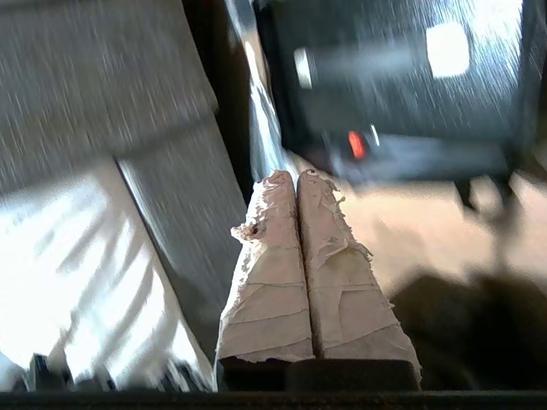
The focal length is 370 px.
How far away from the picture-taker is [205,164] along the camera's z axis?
758 mm

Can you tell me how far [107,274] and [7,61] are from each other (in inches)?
15.01

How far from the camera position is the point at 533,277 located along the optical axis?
46.1 centimetres

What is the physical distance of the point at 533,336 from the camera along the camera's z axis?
0.486m

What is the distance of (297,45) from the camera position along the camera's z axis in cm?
39.0

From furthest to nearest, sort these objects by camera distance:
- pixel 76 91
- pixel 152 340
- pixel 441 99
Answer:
pixel 152 340 → pixel 76 91 → pixel 441 99

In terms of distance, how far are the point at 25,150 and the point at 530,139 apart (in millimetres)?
634

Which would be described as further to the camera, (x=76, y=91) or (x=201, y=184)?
(x=201, y=184)

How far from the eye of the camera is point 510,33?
0.238 meters

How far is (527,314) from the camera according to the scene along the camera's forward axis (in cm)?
48.5

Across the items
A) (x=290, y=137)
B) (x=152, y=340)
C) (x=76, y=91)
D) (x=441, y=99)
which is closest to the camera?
(x=441, y=99)

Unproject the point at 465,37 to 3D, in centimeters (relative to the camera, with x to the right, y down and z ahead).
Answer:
(13.3, -11.6, 25.8)

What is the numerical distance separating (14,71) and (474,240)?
0.705 m

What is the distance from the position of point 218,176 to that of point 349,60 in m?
0.477

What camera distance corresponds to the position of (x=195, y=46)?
26.93 inches

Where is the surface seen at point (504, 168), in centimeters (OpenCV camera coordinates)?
(18.4, -2.9, 29.6)

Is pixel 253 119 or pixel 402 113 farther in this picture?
pixel 253 119

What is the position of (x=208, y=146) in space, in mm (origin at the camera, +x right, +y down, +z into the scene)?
(-134, -120, 757)

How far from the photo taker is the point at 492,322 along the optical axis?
496 millimetres

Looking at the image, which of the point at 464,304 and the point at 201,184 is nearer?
the point at 464,304

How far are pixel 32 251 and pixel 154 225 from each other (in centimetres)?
20.9

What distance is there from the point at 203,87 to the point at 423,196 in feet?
1.453

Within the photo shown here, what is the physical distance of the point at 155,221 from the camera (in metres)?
0.710
